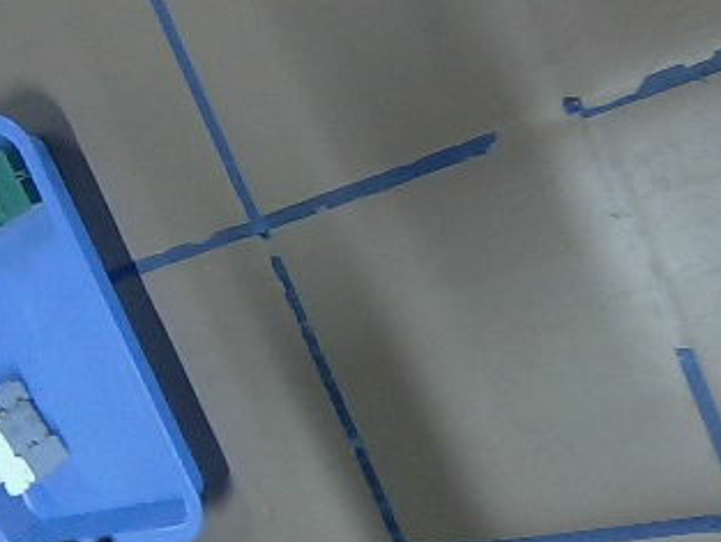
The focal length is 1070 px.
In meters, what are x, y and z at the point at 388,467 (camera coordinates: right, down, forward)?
(0.018, 0.125, 0.701)

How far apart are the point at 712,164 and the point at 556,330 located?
134 millimetres

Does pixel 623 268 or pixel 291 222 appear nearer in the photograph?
pixel 623 268

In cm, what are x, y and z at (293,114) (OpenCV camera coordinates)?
(-4.0, -9.4, 63.9)

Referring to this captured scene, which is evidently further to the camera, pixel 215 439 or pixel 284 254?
pixel 215 439

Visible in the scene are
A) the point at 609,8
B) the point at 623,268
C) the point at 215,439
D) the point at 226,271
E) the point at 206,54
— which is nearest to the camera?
the point at 609,8

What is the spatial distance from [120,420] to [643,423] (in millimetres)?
413

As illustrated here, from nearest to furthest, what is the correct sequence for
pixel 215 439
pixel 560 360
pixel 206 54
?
pixel 560 360
pixel 206 54
pixel 215 439

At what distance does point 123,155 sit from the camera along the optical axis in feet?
2.39

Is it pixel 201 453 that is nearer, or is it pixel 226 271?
pixel 226 271

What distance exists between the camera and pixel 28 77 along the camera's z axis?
74.9 cm

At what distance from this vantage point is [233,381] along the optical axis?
749 mm

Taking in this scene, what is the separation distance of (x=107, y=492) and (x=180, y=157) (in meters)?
0.31

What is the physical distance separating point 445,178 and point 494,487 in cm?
19.6

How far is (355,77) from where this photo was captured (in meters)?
0.61

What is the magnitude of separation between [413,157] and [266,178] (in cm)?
10.9

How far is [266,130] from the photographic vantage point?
0.65 meters

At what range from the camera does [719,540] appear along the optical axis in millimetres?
591

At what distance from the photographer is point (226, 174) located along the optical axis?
0.68 m

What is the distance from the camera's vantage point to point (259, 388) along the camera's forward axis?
739 millimetres

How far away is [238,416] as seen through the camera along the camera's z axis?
760mm

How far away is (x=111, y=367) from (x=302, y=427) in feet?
0.56

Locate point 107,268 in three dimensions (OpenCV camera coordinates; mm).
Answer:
(-180, -2, 778)
